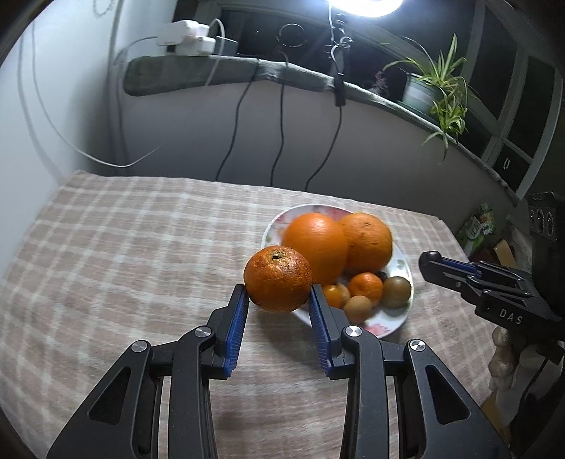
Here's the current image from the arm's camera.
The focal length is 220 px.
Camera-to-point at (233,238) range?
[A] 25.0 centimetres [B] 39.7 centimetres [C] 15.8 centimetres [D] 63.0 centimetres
[A] 25.0 centimetres
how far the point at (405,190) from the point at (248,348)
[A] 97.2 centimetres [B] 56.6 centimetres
[B] 56.6 centimetres
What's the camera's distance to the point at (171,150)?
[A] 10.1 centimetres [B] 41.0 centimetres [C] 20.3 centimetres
[B] 41.0 centimetres
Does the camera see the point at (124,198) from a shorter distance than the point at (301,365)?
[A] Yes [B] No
[B] No
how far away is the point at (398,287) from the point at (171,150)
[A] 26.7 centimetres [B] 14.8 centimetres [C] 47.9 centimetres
[C] 47.9 centimetres
